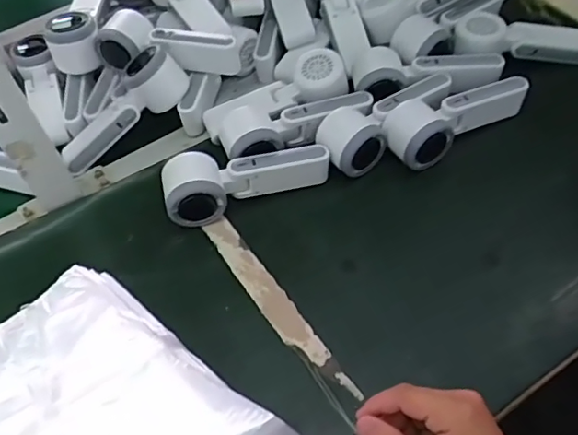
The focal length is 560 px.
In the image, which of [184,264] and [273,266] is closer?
[184,264]

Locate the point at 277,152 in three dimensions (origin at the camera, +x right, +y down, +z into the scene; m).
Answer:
(-0.011, -0.065, 0.557)

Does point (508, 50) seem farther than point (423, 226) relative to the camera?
Yes

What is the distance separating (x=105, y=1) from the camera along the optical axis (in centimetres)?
72.8

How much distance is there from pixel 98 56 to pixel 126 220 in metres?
0.223

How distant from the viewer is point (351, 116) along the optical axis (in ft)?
1.875

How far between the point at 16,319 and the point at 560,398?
895 millimetres

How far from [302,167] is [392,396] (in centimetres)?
25.9

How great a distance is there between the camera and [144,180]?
0.574 metres

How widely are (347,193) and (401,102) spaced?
0.373 ft

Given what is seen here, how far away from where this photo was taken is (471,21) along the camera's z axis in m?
0.641

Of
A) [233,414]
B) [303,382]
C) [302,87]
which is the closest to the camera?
[233,414]

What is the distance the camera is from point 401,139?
56.5cm

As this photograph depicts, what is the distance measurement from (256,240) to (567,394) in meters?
0.630

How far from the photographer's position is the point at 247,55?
0.676 metres

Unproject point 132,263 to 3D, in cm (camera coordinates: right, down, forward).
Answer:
(-15.1, 4.4, 53.7)

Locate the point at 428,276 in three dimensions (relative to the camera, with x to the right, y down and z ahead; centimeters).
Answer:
(14.3, 6.1, 57.2)

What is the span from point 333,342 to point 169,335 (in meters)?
0.309

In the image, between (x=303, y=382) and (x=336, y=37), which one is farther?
(x=336, y=37)

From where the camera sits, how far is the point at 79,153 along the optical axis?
1.980ft

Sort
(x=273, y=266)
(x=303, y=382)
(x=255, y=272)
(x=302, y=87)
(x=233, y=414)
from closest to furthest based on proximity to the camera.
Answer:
(x=233, y=414), (x=303, y=382), (x=255, y=272), (x=302, y=87), (x=273, y=266)

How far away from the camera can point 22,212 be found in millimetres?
591

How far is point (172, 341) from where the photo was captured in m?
0.459
